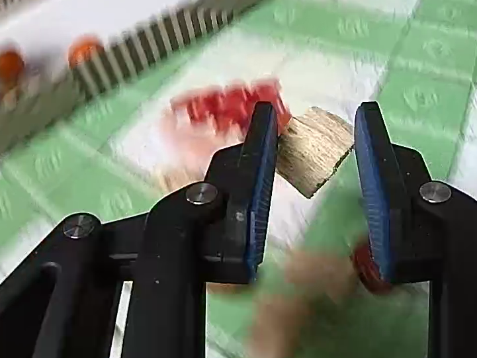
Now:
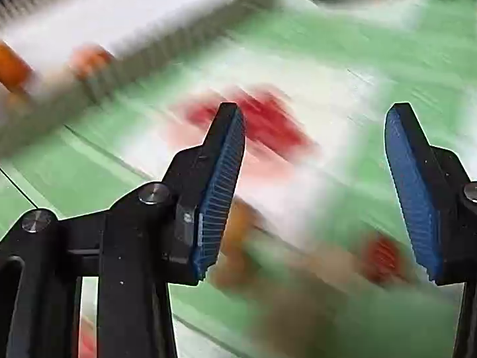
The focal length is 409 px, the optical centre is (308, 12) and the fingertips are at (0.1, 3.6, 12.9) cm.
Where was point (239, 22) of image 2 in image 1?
[240, 10]
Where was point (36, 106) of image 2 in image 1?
[32, 100]
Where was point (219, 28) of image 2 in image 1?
[219, 17]
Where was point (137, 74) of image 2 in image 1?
[134, 66]
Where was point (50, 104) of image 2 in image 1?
[46, 97]
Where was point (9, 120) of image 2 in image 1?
[5, 115]
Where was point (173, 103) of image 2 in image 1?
[171, 96]
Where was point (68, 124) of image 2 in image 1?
[64, 117]
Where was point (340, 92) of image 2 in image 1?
[342, 85]
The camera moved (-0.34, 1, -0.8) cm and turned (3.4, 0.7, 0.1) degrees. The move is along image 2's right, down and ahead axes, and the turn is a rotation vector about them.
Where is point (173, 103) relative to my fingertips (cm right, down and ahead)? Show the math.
Match in image 1: (171, 96)
Lens distortion: small
Without the rotation = (171, 96) rotated by (-3.4, -0.7, -0.1) degrees = (164, 122)
Disparity in y = 122 - 103 = 19 px
Pixels from centre = 122 - 12 = 110 px
Depth = (focal length * move down - pixels from centre * move ahead) / disparity = (409 * 1 - 110 * (-0.8)) / 19 = (409 - (-88)) / 19 = 497 / 19 = 26.2 cm
Right of the camera ≈ -9.1 cm
Down from the camera ≈ 6.2 cm
Offset = (right, down, depth) - fingertips = (-9.1, 6.2, 26.2) - (0.1, 3.6, 12.9) = (-9.2, 2.6, 13.3) cm
Between the fingers? no
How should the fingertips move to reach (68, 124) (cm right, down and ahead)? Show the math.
Match in image 1: (64, 117)
Lens distortion: large, but it has little effect on this depth
Without the rotation = (64, 117) rotated by (-3.4, -0.7, -0.1) degrees = (53, 145)
Disparity in y = 145 - 124 = 21 px
Pixels from centre = 145 - 12 = 133 px
Depth = (focal length * move down - pixels from centre * move ahead) / disparity = (409 * 1 - 133 * (-0.8)) / 21 = (409 - (-106.4)) / 21 = 515.4 / 21 = 24.5 cm
Right of the camera ≈ -17.0 cm
Down from the camera ≈ 7.9 cm
Offset = (right, down, depth) - fingertips = (-17.0, 7.9, 24.5) - (0.1, 3.6, 12.9) = (-17.1, 4.3, 11.6) cm
Between the fingers? no
